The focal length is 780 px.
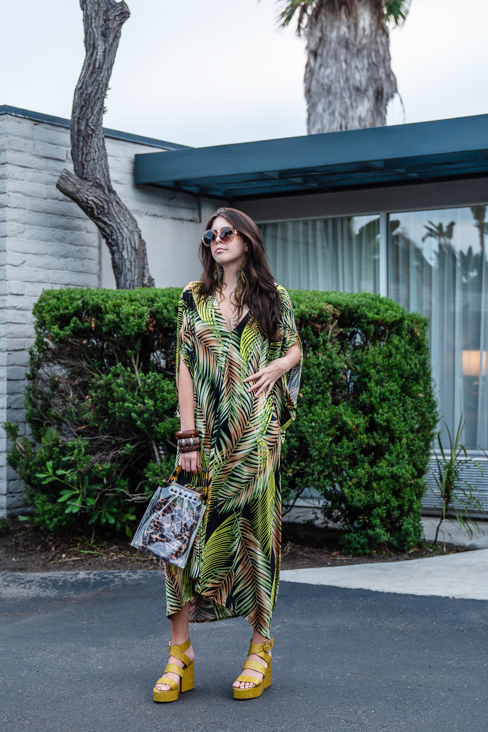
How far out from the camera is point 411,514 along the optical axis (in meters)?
5.73

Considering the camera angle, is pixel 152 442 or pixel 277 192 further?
pixel 277 192

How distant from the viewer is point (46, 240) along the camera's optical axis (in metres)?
6.51

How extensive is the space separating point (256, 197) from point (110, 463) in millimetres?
3945

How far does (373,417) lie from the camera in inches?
218

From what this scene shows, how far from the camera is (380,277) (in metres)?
7.87

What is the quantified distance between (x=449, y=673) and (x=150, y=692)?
1.30 m

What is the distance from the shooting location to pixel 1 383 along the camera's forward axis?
20.5 ft

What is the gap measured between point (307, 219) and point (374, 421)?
3227 mm

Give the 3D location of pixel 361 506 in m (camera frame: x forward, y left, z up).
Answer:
(5.51, -0.83, -0.99)

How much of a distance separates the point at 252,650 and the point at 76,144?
460 cm

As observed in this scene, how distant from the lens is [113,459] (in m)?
5.60

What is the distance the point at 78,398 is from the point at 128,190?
2.52 metres

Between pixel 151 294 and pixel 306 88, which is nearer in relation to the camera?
pixel 151 294

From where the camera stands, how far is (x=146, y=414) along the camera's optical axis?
208 inches

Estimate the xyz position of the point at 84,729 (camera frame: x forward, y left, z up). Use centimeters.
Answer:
(292, 59, -135)

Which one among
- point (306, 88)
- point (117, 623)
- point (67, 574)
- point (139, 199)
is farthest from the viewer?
point (306, 88)

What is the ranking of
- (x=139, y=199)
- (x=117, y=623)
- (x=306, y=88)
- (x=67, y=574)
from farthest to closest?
(x=306, y=88) > (x=139, y=199) > (x=67, y=574) > (x=117, y=623)

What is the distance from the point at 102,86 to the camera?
650 centimetres

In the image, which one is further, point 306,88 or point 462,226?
point 306,88

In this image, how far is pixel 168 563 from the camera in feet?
10.3

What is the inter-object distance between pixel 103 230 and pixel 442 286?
11.1ft

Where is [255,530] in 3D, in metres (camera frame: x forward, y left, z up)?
(3.20, -0.05, -0.67)
